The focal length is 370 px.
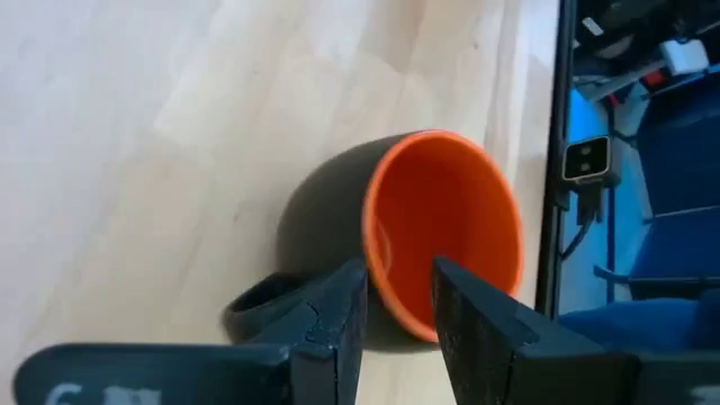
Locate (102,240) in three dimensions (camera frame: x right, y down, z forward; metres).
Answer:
(-0.126, 0.016, 0.175)

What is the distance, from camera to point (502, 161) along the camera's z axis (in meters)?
0.345

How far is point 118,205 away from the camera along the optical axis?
7.13 inches

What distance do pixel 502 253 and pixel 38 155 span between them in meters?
0.223

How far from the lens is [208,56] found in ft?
0.721

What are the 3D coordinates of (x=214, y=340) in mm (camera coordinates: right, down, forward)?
(-78, 71, 191)

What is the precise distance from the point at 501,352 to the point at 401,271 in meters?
0.154

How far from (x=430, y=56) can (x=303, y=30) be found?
121 mm

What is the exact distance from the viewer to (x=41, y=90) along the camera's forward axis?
0.174 metres

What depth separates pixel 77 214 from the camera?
17.2 cm

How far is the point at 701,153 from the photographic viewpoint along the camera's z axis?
2.103m

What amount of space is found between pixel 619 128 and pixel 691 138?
1.208 ft

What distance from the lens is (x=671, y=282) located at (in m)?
1.784

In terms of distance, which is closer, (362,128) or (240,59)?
(240,59)

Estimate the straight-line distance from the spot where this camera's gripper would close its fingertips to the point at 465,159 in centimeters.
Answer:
8.3

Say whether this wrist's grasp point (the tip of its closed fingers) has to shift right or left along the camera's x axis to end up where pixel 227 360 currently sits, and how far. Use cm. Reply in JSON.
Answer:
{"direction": "left", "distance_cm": 2.3}

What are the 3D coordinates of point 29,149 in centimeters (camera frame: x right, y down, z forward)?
(-15.5, -2.7, 16.8)

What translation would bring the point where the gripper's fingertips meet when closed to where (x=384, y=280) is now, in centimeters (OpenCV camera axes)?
(-0.3, 0.6, 1.5)

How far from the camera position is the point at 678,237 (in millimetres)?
1975

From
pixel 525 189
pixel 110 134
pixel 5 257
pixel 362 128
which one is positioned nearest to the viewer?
pixel 5 257

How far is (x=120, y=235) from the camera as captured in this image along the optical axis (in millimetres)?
179

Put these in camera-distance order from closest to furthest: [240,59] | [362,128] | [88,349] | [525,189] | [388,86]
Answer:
1. [88,349]
2. [240,59]
3. [362,128]
4. [388,86]
5. [525,189]

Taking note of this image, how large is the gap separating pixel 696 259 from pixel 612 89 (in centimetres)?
104.8

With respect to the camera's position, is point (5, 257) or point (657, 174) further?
point (657, 174)

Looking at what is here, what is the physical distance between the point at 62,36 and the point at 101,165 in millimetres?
70

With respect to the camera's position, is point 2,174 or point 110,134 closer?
point 2,174

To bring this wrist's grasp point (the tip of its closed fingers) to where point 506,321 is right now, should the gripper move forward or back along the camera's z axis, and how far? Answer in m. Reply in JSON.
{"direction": "back", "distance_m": 0.043}
